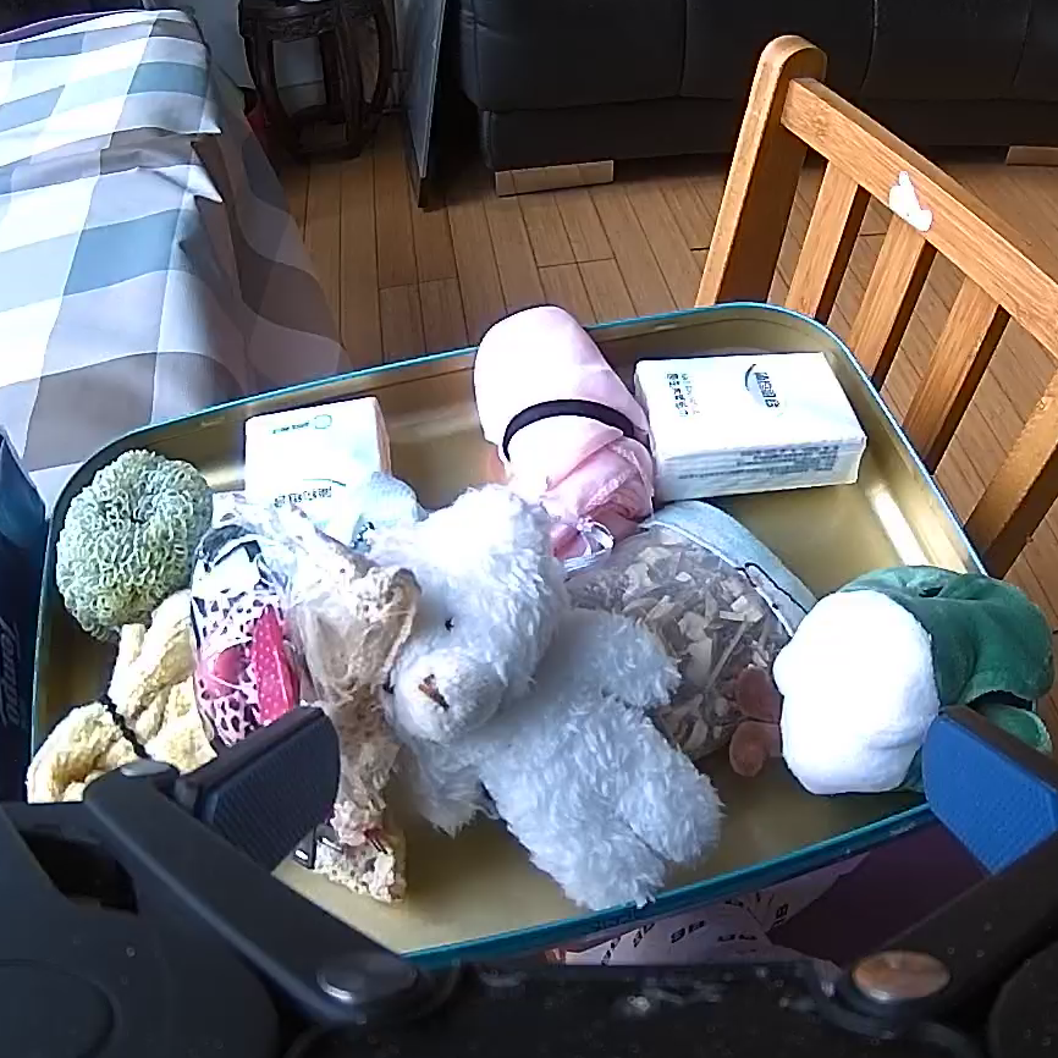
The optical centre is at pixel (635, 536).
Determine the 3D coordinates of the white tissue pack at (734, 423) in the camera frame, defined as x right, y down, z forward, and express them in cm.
(3.1, -2.4, 30.4)
